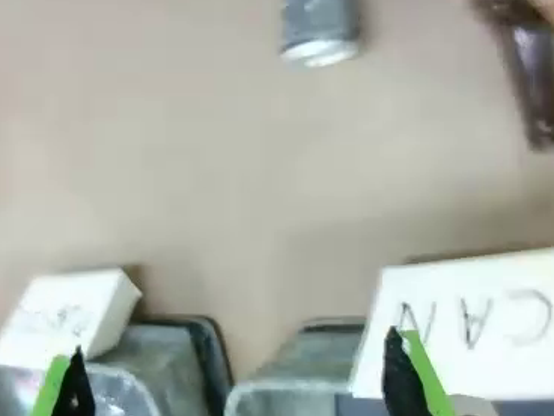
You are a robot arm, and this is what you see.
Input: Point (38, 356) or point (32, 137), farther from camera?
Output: Point (32, 137)
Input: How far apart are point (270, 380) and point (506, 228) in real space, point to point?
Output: Around 18.1 cm
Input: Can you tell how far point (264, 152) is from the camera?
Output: Around 40.5 cm
